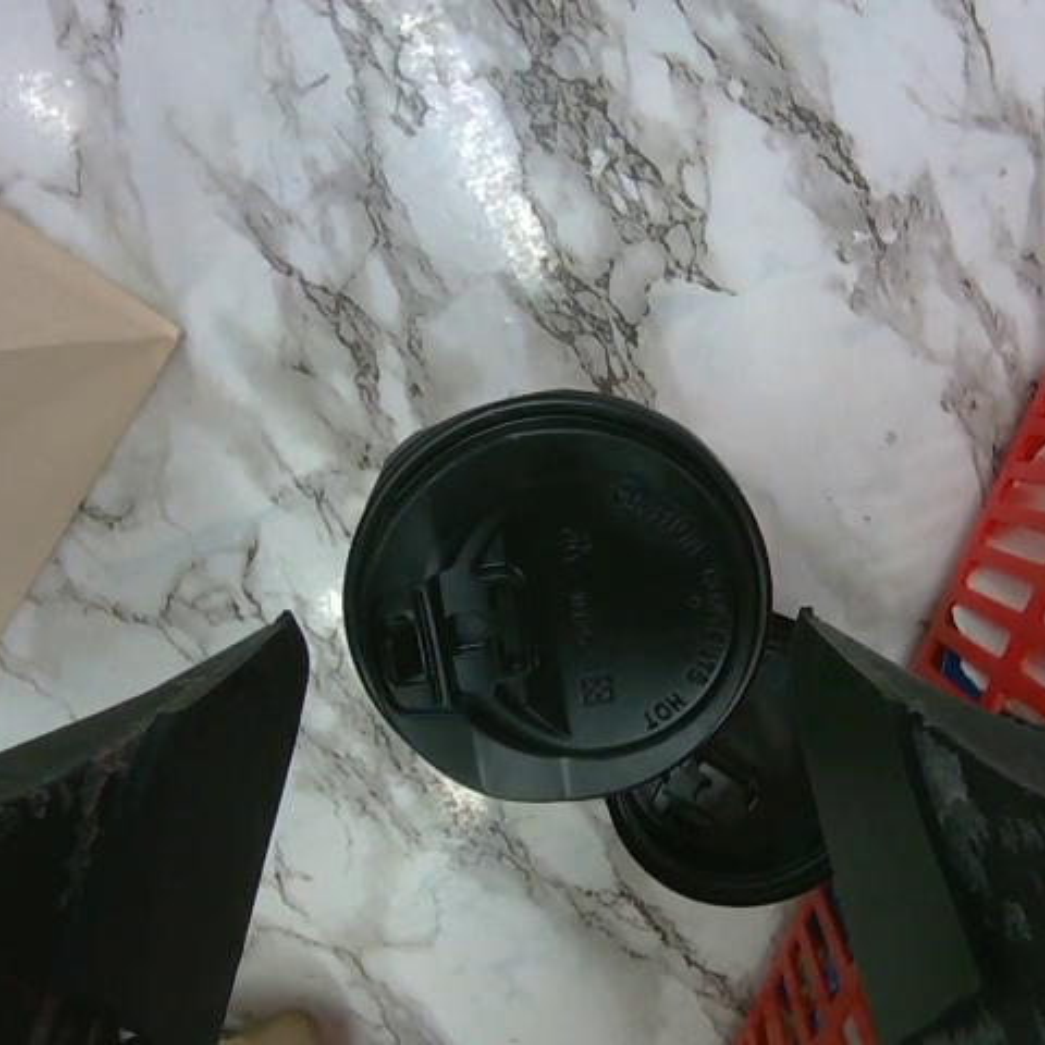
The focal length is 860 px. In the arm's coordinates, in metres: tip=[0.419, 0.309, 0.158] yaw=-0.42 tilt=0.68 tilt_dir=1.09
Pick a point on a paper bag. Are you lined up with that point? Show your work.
Paper bag: at (20, 364)
Spot straight below the gripper: (544, 603)
Error right in the image ≈ -0.119 m
Error up in the image ≈ 0.049 m
Image right, in the arm's axes = (cos(yaw), sin(yaw)) = (cos(-0.42), sin(-0.42)) = (0.913, -0.408)
Image up, in the arm's axes = (-sin(yaw), cos(yaw)) = (0.408, 0.913)
Move = error right * image right + error up * image up = -0.119 * (0.913, -0.408) + 0.049 * (0.408, 0.913) = (-0.089, 0.093) m
New position = tip + move = (0.419, 0.309) + (-0.089, 0.093) = (0.330, 0.402) m
Distance to move = sqrt((-0.089)^2 + 0.093^2) = 0.129 m
Lined up (within 0.02 m)? 0.129 >= 0.02, so no
